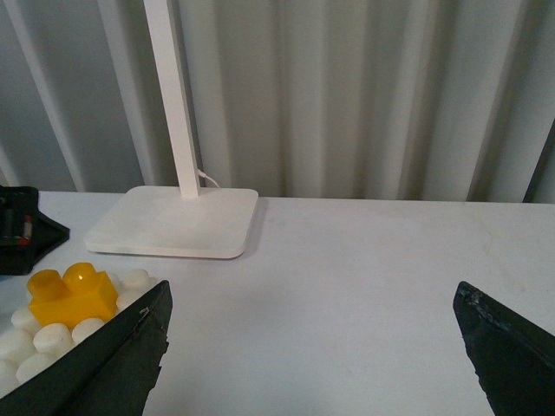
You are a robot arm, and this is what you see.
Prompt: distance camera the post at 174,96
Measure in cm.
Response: 45.0 cm

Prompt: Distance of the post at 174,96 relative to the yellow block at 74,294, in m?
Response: 0.276 m

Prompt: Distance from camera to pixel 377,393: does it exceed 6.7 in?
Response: yes

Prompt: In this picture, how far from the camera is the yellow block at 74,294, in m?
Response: 0.289 m

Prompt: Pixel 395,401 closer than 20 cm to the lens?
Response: no

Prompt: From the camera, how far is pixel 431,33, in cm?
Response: 46.8 cm

